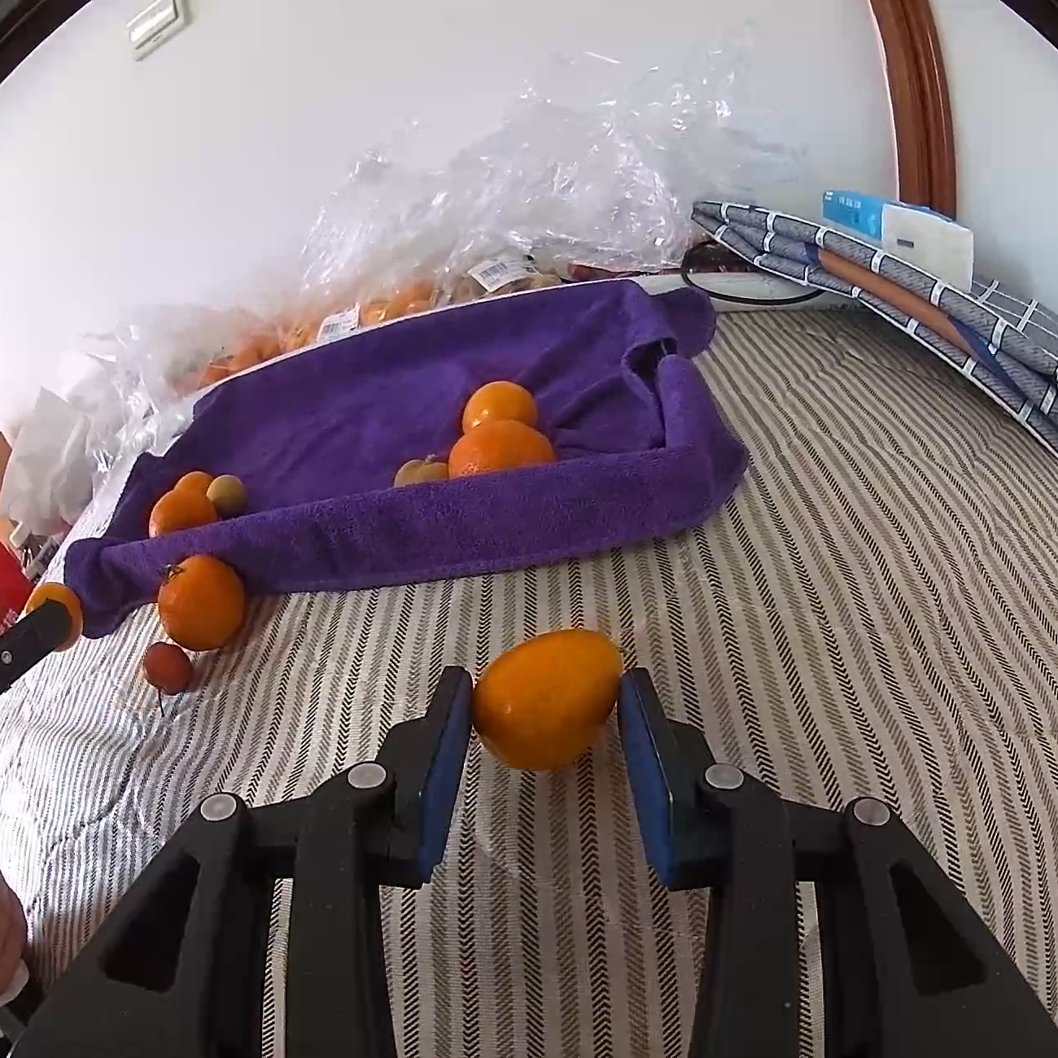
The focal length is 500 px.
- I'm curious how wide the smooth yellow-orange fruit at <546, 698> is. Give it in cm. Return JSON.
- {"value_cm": 3.2}
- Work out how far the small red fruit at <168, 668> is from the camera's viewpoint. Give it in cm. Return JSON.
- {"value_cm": 16.4}
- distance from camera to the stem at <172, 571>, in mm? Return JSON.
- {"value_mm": 172}
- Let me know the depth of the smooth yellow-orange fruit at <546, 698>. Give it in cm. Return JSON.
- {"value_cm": 10.7}
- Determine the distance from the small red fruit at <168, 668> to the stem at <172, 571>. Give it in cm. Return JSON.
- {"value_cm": 4.2}
